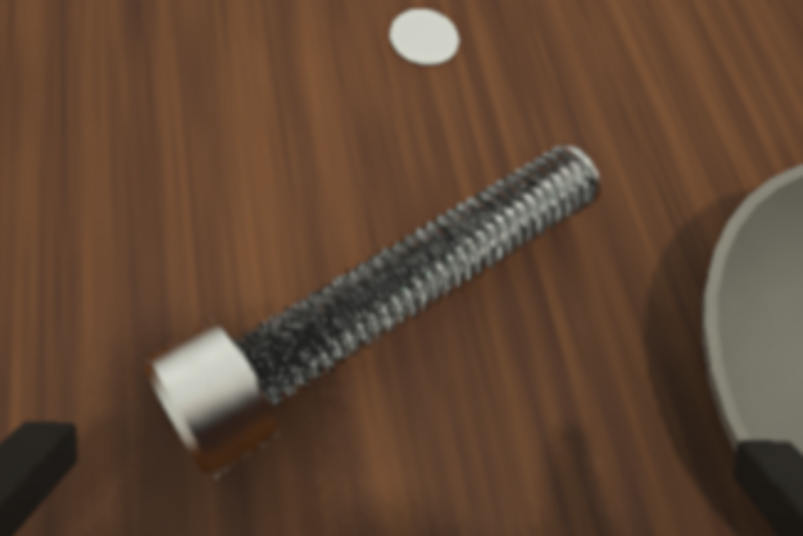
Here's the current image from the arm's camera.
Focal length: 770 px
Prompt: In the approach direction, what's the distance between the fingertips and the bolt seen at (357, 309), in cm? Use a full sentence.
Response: The approach-axis offset between the TCP and the bolt seen at (357, 309) is 6.5 cm.

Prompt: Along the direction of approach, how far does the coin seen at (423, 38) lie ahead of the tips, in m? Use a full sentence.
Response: Along the gripper's pointing direction, the coin seen at (423, 38) lies ahead of the fingertips by 0.145 m.

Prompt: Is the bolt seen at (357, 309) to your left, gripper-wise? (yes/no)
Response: yes

